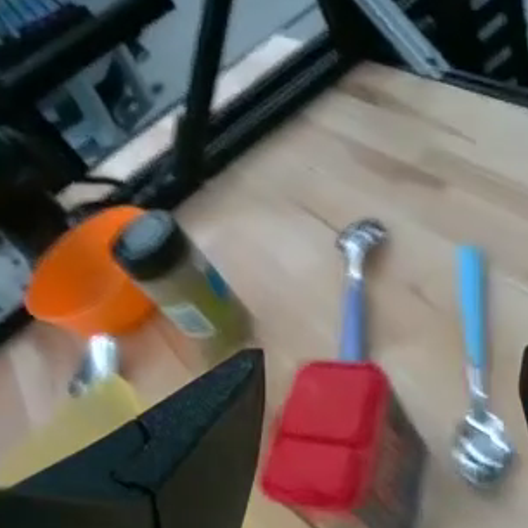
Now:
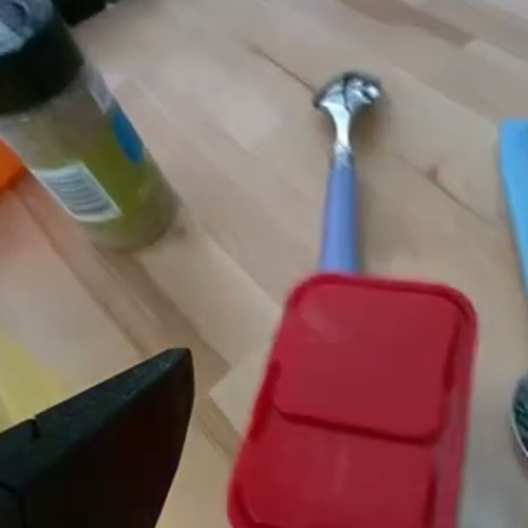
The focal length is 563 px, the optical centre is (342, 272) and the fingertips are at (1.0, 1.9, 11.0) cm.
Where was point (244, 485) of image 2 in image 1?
[269, 470]
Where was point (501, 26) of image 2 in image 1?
[468, 174]
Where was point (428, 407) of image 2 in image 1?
[357, 427]
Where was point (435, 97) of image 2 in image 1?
[422, 232]
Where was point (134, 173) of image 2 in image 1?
[223, 307]
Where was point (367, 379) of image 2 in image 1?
[330, 414]
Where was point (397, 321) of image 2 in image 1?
[346, 384]
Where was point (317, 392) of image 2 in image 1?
[305, 422]
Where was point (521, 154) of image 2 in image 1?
[470, 271]
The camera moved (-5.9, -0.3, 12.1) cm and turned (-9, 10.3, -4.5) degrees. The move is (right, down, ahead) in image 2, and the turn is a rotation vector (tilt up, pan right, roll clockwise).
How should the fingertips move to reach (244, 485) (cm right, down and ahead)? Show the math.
Match in image 1: (269, 470)
Lens distortion: small
With the camera's turn undone = (269, 470) rotated by (9, -10.3, 4.5) degrees = (156, 371)
Shift in y = 371 − 485 = -114 px
Pixels from centre = 371 − 272 = 99 px
Depth = (focal length × move down − pixels from centre × move ahead) / shift = (563 × (-0.3) − 99 × 12.1) / (-114) = (-168.9 − 1197.9) / (-114) = -1366.8 / (-114) = 12.0 cm
Right of the camera = (x − centre x) × depth / focal length = (244 − 342) × 12.0 / 563 = -2.1 cm
Down from the camera = (y − centre y) × depth / focal length = (485 − 272) × 12.0 / 563 = 4.5 cm
From the fingertips = (right, down, depth) − fingertips = (-2.1, 4.5, 12.0) − (1.0, 1.9, 11.0) = (-3.1, 2.6, 1.0) cm
If I closed now, would that point be between the fingertips? no
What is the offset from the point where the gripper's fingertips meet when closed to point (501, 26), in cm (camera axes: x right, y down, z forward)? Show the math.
Match in image 1: (468, 174)
Lens distortion: small
With the camera's turn undone = (468, 174) rotated by (9, -10.3, 4.5) degrees = (378, 90)
Shift in x = 378 − 501 = -123 px
Pixels from centre = 378 − 342 = 36 px
Depth = (focal length × move right − pixels from centre × move ahead) / shift = (563 × (-5.9) − 36 × 12.1) / (-123) = (-3321.7 − 435.6) / (-123) = -3757.3 / (-123) = 30.5 cm
Right of the camera = (x − centre x) × depth / focal length = (501 − 342) × 30.5 / 563 = 8.6 cm
Down from the camera = (y − centre y) × depth / focal length = (26 − 272) × 30.5 / 563 = -13.3 cm
From the fingertips = (right, down, depth) − fingertips = (8.6, -13.3, 30.5) − (1.0, 1.9, 11.0) = (7.6, -15.2, 19.5) cm
If I closed now, would that point be between the fingertips? no
